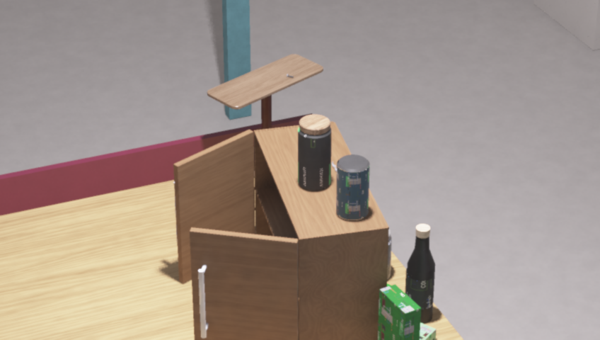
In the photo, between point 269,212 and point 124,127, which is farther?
point 124,127

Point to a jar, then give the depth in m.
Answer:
(314, 152), 3.123 m

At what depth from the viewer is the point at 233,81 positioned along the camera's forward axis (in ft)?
12.113

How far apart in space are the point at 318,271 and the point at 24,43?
332.6 centimetres

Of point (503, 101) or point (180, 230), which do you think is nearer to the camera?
point (180, 230)

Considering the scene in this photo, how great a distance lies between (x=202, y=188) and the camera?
3346mm

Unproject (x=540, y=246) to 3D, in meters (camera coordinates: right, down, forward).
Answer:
(0.769, 0.243, 4.869)

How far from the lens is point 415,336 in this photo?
10.106 ft

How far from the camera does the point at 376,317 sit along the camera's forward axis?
316.7 cm

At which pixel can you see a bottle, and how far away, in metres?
(422,273), 3.227 metres

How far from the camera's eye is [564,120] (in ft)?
18.295

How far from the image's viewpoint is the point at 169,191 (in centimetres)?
376.2

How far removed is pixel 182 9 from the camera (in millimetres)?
6388

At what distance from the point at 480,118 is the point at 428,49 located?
58.1 cm

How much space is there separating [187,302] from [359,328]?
0.421 m

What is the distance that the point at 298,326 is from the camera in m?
3.137

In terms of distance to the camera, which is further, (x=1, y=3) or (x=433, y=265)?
(x=1, y=3)

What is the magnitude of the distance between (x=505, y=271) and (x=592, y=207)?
1.632 ft

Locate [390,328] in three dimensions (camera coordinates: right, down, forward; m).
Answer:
(0.184, 0.323, 3.108)
